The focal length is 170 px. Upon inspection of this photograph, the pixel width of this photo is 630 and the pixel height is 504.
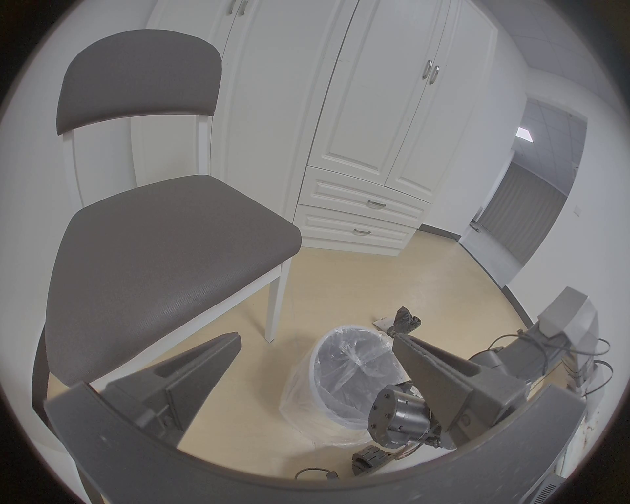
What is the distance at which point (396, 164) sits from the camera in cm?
71.5

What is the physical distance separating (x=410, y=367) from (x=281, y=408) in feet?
1.67

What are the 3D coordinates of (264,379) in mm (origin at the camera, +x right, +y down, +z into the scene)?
(-149, 382, 428)

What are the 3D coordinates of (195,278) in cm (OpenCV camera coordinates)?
(-12.5, 2.7, 15.5)

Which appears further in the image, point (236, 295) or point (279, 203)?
point (279, 203)

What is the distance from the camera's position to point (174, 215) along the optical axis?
220 mm

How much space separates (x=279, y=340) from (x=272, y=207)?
0.57 metres

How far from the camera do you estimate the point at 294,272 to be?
81.5 cm

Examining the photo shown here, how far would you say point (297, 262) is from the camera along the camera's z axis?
0.87 meters

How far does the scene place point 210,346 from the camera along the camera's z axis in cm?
7.0

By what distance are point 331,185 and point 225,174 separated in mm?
463

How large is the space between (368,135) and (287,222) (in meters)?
0.62

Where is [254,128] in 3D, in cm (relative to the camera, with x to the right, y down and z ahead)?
(-22.5, -47.1, 53.3)

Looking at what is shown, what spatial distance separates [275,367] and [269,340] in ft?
0.29

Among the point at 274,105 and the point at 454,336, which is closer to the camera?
the point at 274,105

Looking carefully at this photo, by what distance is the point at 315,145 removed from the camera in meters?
0.62

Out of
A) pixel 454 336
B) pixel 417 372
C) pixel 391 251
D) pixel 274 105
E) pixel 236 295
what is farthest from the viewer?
pixel 391 251

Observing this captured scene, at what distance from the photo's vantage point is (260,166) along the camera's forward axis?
25.15 inches

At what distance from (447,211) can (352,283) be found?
1728 millimetres

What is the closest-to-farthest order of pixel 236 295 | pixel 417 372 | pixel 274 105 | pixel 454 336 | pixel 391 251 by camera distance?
1. pixel 417 372
2. pixel 236 295
3. pixel 274 105
4. pixel 454 336
5. pixel 391 251

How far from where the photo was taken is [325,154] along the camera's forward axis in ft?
2.13

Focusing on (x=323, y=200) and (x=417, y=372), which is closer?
(x=417, y=372)

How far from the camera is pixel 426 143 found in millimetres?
648
